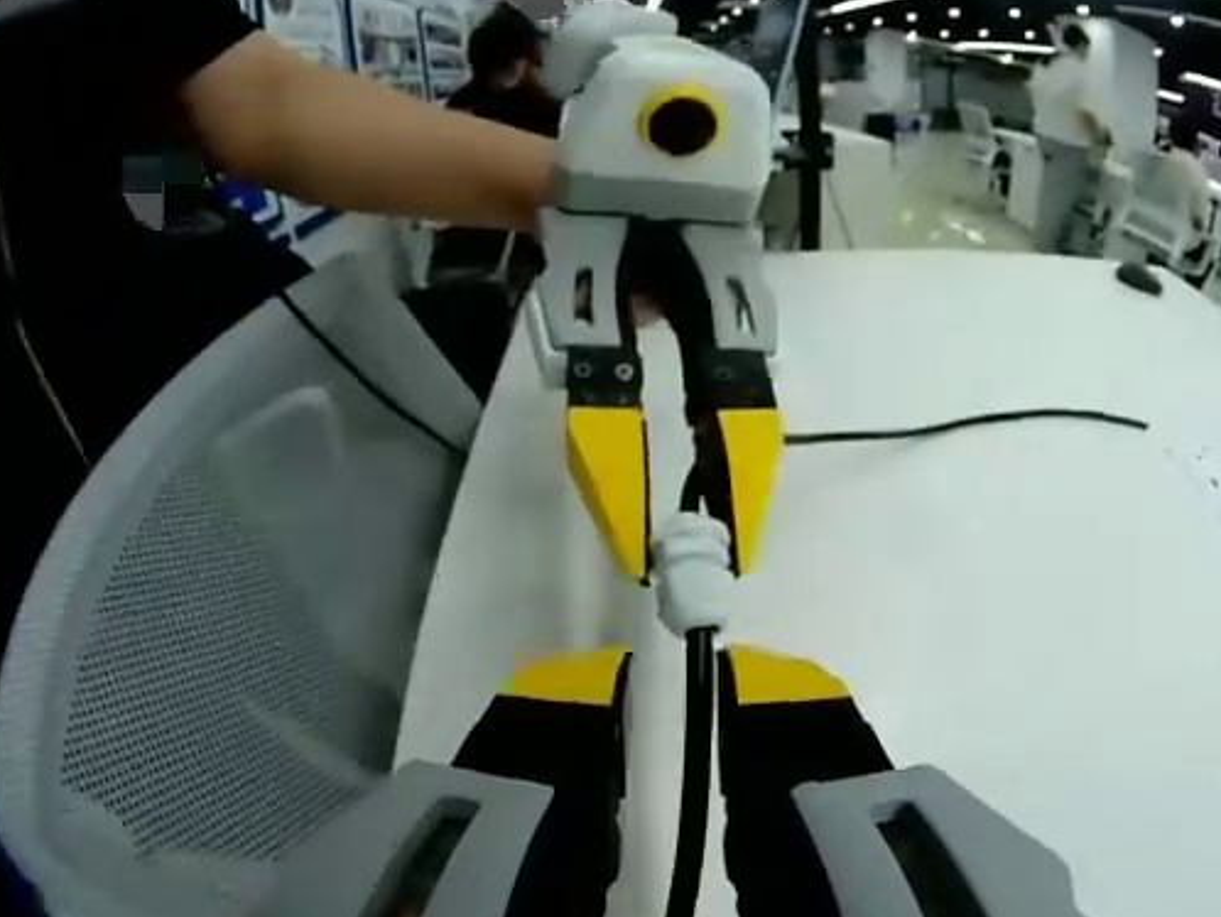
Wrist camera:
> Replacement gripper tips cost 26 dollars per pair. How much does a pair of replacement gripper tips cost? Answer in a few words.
26 dollars
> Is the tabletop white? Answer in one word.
Yes
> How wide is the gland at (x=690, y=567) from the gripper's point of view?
~2.0 cm.
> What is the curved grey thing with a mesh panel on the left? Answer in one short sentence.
It is the back of a mesh chair.
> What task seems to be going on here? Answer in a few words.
Handling a cable with two grippers
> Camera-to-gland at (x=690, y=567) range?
~12.4 cm.
